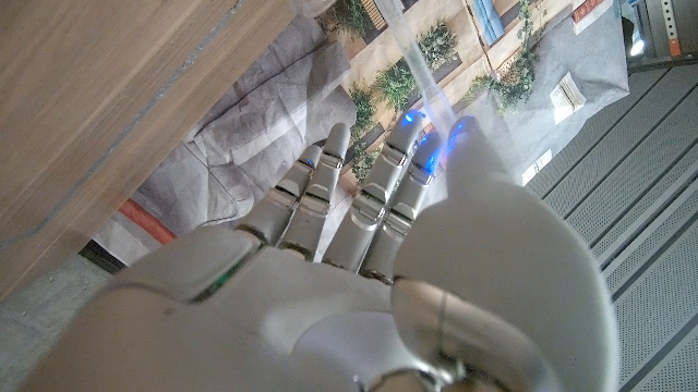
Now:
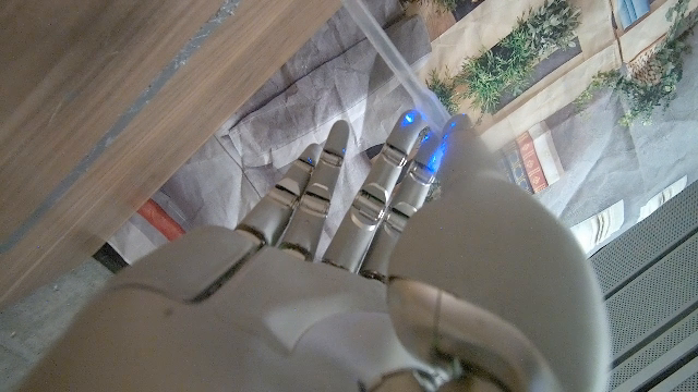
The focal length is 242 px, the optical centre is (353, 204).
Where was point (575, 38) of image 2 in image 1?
[456, 53]
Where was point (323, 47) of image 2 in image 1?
[267, 67]
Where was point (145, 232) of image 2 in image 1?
[127, 228]
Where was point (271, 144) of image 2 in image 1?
[230, 146]
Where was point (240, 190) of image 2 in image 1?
[208, 185]
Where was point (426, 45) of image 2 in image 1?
[346, 63]
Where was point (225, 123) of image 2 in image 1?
[190, 131]
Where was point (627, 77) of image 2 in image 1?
[497, 80]
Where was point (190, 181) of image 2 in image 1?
[163, 181]
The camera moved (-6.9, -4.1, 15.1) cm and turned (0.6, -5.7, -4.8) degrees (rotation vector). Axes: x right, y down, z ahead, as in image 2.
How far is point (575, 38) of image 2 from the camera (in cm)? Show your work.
In image 1: (456, 53)
Lens distortion: small, but non-square pixels can throw off triangulation
Estimated depth ≈ 49.4 cm
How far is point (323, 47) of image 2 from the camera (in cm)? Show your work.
In image 1: (267, 67)
Lens distortion: small, but non-square pixels can throw off triangulation
Estimated depth ≈ 47.4 cm
